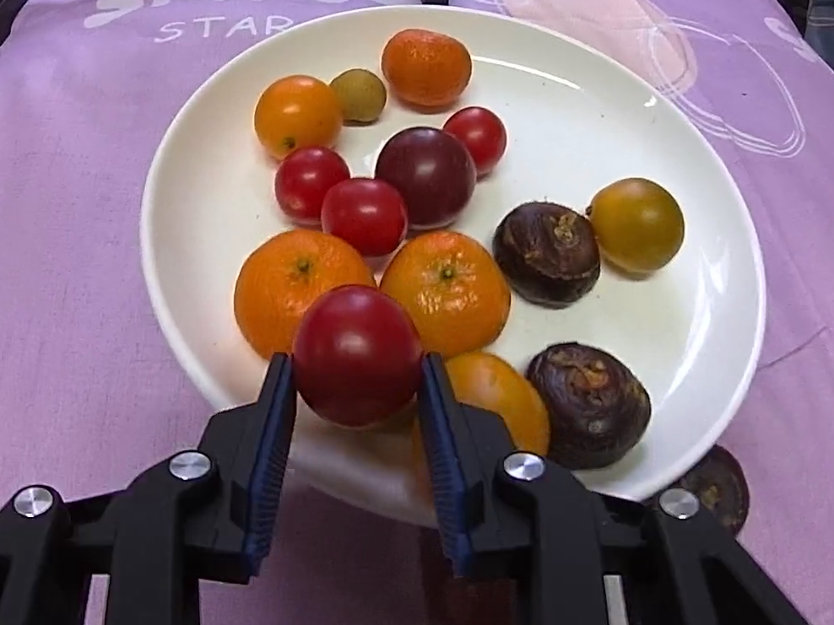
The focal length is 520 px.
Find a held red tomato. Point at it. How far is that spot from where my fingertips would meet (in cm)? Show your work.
Where the fingertips would meet: pixel (353, 377), depth ≈ 13.1 cm
Held red tomato: pixel (357, 352), depth ≈ 10.5 cm
Forward = object depth - fingertip depth = 10.5 - 13.1 = -2.6 cm
Right of the fingertips ≈ 0.1 cm
Down from the fingertips ≈ -1.2 cm
Straight-line distance = √(forward² + right² + down²) = √((-2.6)² + 0.1² + (-1.2)²) = 2.9 cm
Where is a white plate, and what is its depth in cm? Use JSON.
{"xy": [712, 326], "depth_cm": 17.1}
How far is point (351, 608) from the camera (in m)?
0.130
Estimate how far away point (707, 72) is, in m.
0.298
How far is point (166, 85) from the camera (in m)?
0.259
